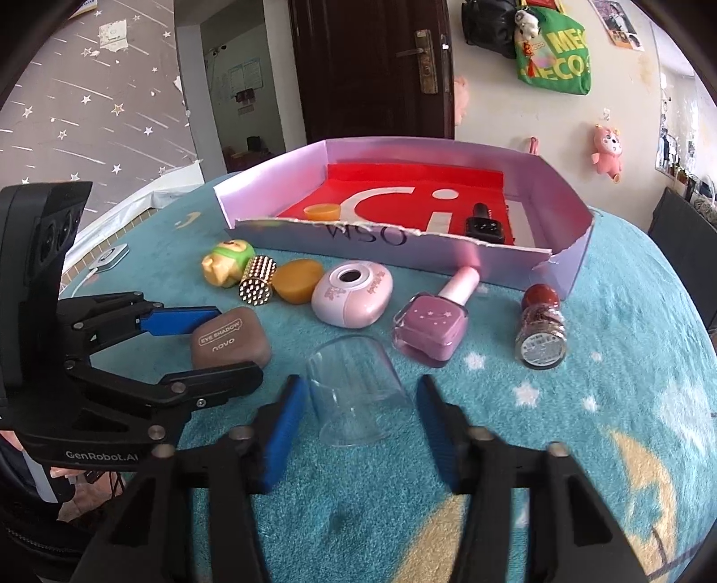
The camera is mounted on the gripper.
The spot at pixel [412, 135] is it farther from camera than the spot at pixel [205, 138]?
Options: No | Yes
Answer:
No
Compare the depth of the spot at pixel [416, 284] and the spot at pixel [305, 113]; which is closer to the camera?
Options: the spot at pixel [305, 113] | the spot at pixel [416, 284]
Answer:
the spot at pixel [416, 284]
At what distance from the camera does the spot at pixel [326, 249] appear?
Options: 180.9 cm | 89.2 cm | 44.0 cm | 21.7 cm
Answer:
21.7 cm
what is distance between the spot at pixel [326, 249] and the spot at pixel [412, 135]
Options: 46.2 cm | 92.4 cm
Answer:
92.4 cm
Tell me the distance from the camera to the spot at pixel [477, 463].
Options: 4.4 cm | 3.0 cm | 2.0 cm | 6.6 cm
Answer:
6.6 cm
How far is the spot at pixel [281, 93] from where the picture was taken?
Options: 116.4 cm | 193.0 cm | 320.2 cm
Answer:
116.4 cm
